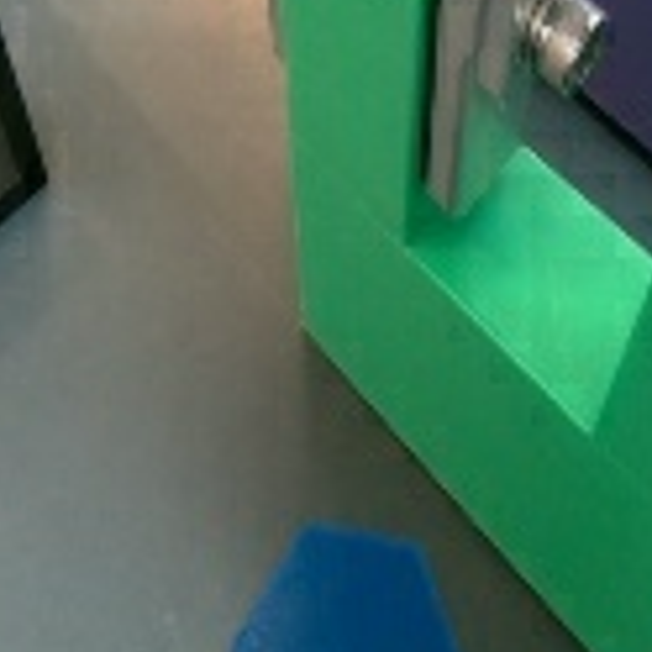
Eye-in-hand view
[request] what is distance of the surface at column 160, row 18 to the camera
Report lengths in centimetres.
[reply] 24.2 cm.
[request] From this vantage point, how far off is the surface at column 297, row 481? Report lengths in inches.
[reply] 7.5 in.
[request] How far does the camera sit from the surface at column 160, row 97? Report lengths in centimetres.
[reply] 23.1 cm.
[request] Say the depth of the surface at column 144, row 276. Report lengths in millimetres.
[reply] 209 mm.
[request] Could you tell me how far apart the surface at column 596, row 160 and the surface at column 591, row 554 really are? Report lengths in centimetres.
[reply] 10.1 cm.
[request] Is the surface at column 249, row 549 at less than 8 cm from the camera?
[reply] No.
